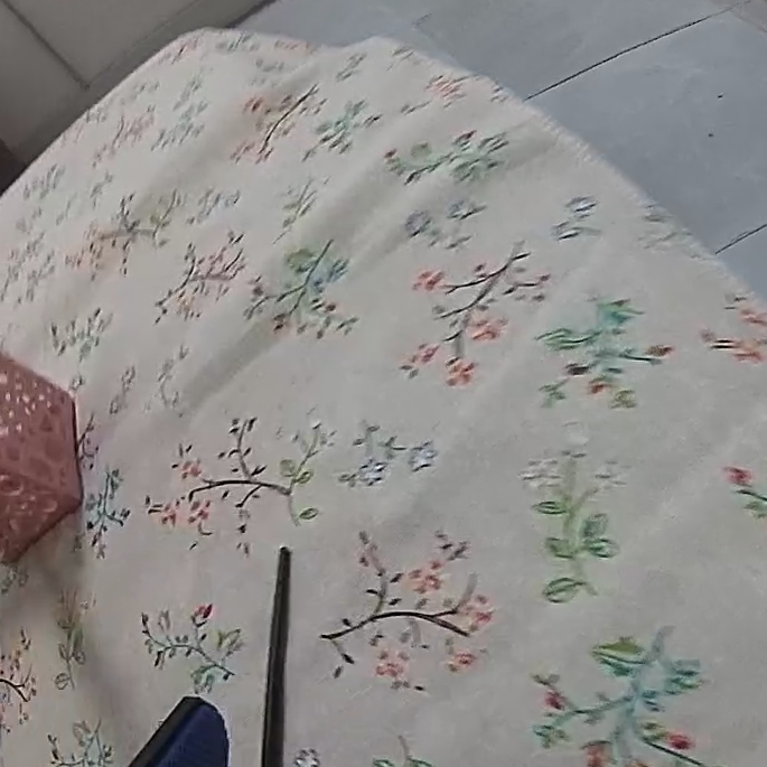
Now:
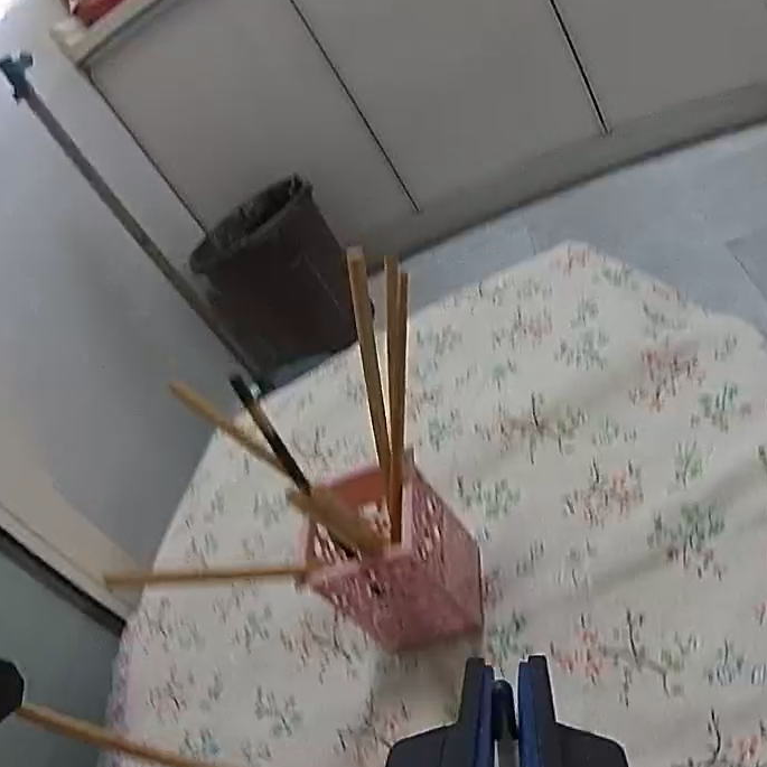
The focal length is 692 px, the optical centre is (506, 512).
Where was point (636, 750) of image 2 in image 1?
[263, 628]
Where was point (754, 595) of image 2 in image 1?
[398, 341]
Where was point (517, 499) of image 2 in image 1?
[109, 324]
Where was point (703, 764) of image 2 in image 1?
[365, 619]
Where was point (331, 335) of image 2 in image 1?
hidden
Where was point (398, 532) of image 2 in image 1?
out of view
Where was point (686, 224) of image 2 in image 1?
[369, 16]
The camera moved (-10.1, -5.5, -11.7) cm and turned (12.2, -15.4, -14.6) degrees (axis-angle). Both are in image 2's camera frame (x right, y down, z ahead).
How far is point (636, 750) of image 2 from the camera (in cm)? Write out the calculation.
Same point in image 1: (263, 628)
Lens distortion: too large to triangulate
Estimated depth ≈ 34.4 cm
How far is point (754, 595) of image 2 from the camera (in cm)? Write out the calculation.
Same point in image 1: (398, 341)
Lens distortion: too large to triangulate
Estimated depth ≈ 36.8 cm
